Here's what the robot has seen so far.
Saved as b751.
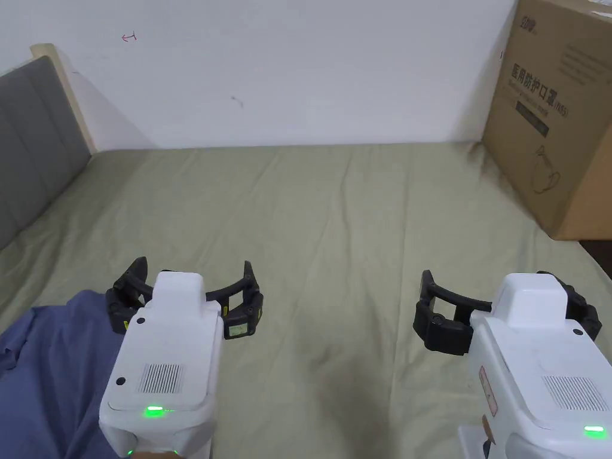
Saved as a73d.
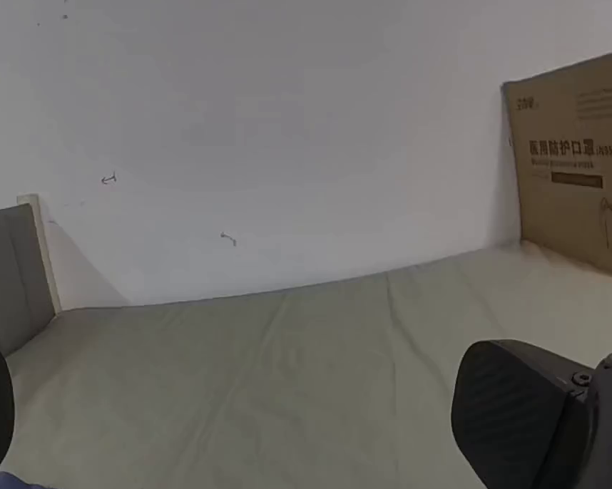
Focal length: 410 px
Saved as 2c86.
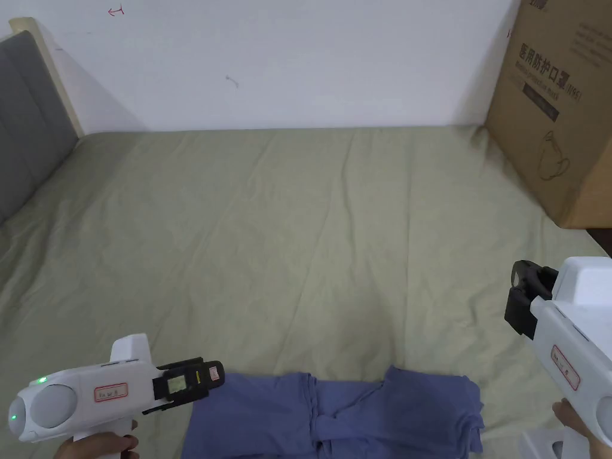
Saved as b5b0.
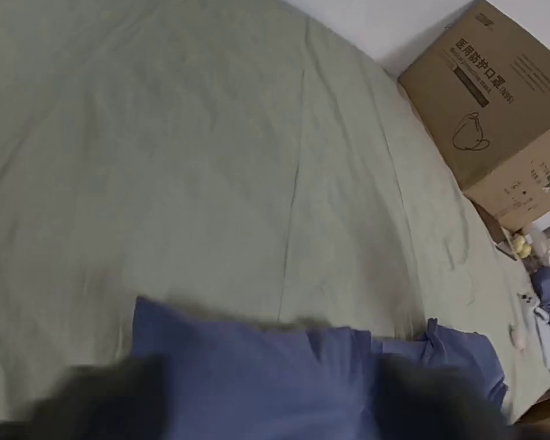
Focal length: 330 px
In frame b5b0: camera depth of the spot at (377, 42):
1056mm.
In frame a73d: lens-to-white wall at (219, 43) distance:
1030mm.
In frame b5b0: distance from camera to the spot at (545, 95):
662mm.
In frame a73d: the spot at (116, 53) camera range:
1004mm.
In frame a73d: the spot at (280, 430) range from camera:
565mm.
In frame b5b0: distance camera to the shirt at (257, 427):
184mm.
